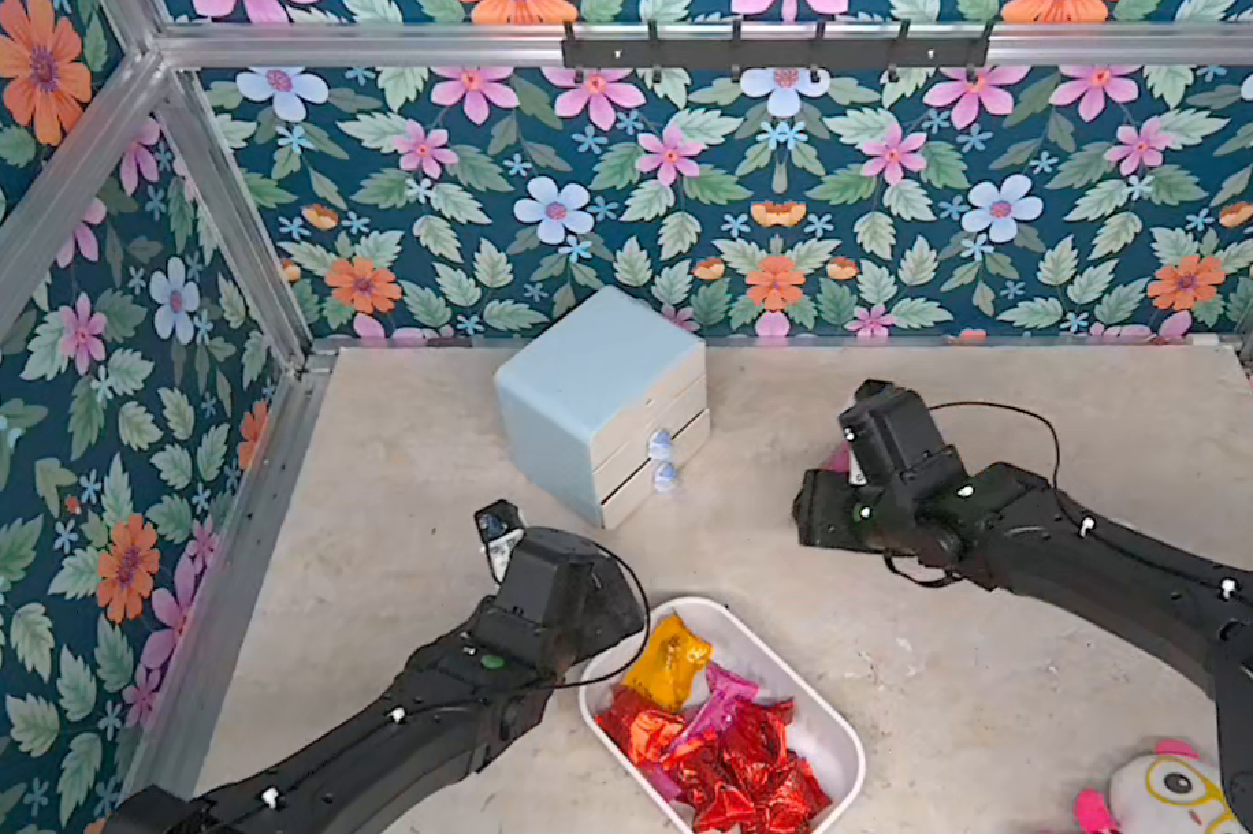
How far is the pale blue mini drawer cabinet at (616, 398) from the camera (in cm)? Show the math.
Real size: about 20.2 cm
Opposite edges: (545, 469), (686, 328)
Size in pixels = sqrt((686 - 545)^2 + (469 - 328)^2) = 199 px
Focal length: about 1000 px
Distance = focal length * real size / size in pixels = 1000 * 20.2 / 199 = 101.5 cm
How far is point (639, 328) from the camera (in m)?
1.024
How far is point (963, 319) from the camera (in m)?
1.239
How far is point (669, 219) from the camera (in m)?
1.128
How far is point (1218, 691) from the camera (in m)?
0.502
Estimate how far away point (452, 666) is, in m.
0.636
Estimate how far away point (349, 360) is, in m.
1.216
